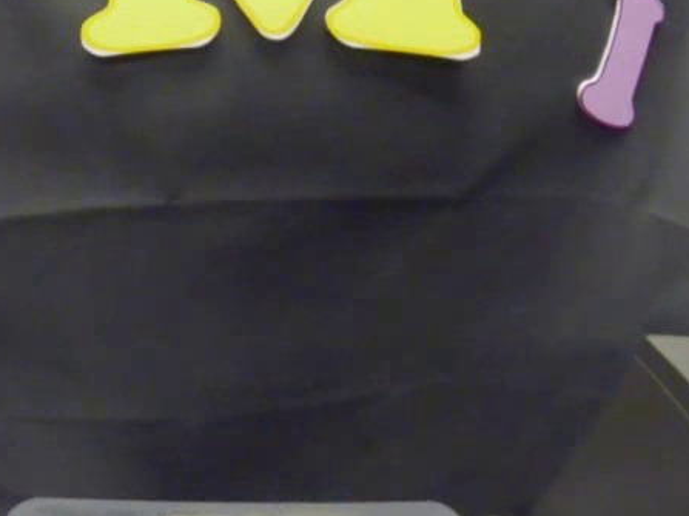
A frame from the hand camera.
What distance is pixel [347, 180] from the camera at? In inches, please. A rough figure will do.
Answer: 19 inches
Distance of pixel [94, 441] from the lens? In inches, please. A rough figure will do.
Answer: 22 inches
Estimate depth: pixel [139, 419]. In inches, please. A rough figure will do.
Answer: 22 inches
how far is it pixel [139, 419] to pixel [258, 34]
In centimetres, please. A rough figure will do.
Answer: 54 centimetres
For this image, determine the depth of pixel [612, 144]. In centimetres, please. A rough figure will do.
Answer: 56 centimetres
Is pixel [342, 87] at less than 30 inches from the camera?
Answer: yes
